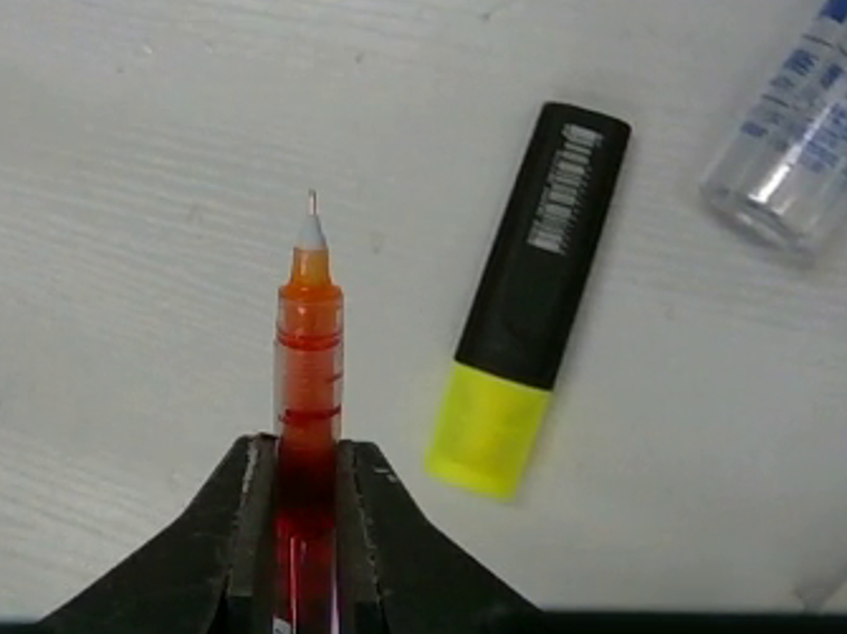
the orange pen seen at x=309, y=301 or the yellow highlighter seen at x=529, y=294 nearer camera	orange pen
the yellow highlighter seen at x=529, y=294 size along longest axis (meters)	0.103
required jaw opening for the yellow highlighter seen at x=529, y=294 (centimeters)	2.5
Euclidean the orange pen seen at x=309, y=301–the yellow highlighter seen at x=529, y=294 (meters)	0.135
